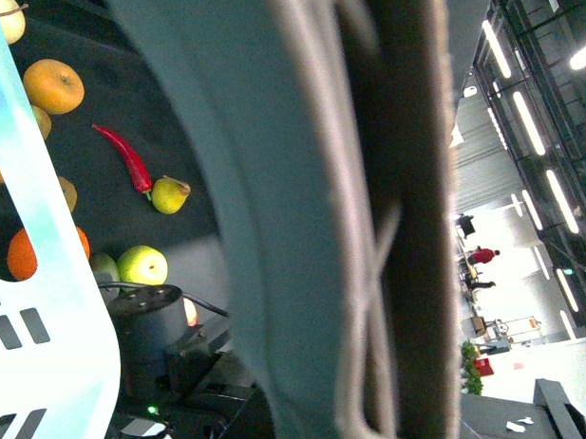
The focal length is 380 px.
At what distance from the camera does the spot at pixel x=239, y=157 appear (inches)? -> 2.4 inches.
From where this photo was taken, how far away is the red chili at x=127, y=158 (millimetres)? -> 710 millimetres.
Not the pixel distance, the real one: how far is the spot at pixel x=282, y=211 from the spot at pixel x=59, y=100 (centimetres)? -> 65.2 centimetres.
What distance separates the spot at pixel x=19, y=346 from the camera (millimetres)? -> 212 millimetres.
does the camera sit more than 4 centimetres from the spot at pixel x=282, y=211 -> Yep.
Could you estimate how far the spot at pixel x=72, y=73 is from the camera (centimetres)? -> 60.1 centimetres.
